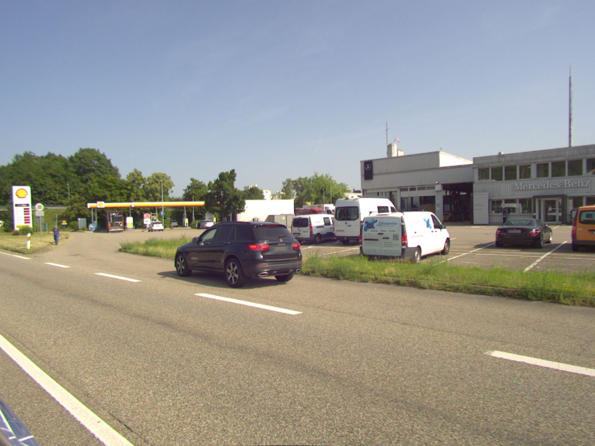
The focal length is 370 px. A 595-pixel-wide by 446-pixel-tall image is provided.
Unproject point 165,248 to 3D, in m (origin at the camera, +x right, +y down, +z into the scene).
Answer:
(-8.43, 1.58, 23.50)

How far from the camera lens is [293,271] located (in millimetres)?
8334

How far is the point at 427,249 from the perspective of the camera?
1371 centimetres

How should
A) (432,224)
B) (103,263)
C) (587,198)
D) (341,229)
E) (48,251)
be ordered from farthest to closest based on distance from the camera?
(587,198)
(48,251)
(341,229)
(103,263)
(432,224)

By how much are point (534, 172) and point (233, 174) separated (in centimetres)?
4347

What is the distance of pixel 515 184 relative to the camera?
35077mm

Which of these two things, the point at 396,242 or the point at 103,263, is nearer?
the point at 396,242

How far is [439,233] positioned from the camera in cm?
1469

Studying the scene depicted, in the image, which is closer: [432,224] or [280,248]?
[280,248]

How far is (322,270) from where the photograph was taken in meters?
8.95

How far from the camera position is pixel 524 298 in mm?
7833

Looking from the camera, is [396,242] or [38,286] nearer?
[38,286]

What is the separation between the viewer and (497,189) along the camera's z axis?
118 feet

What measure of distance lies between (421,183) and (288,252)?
1608 inches

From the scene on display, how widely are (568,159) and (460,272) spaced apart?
30262 millimetres

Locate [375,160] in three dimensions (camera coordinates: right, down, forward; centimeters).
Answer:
(1036, -804, 4957)

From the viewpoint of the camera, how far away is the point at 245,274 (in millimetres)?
8870

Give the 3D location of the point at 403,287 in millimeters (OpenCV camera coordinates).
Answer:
(2716, 1598, 9569)

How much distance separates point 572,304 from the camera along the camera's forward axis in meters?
7.19

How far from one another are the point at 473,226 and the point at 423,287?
3130cm

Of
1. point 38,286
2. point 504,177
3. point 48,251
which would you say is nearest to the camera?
point 38,286

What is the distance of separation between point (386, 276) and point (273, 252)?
367 cm

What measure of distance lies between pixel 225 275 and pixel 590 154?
35.1 meters
